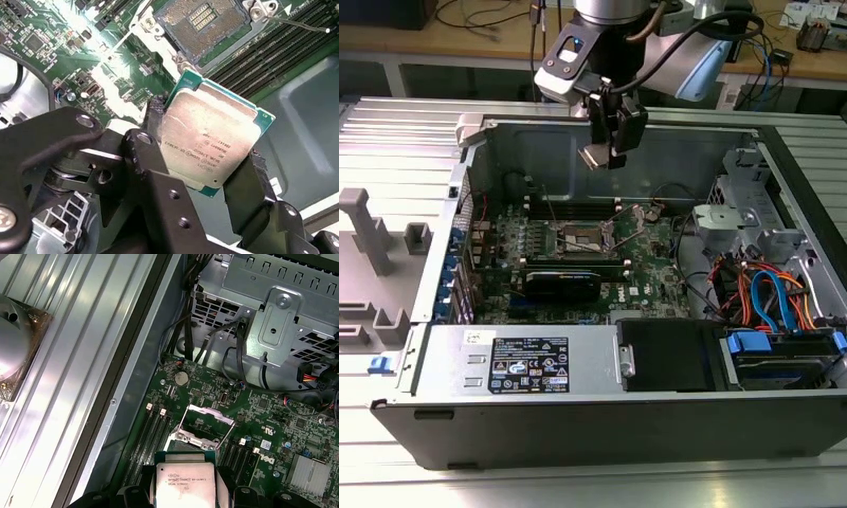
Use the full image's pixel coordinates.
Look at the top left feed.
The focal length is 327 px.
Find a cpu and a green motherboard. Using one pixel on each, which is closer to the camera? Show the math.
Cpu: at (214, 128), depth ≈ 14.5 cm
Green motherboard: at (41, 38), depth ≈ 26.8 cm
Depths: 14.5 < 26.8
Answer: cpu
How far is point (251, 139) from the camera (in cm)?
14.8
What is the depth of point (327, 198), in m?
0.169
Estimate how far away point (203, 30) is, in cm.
26.0
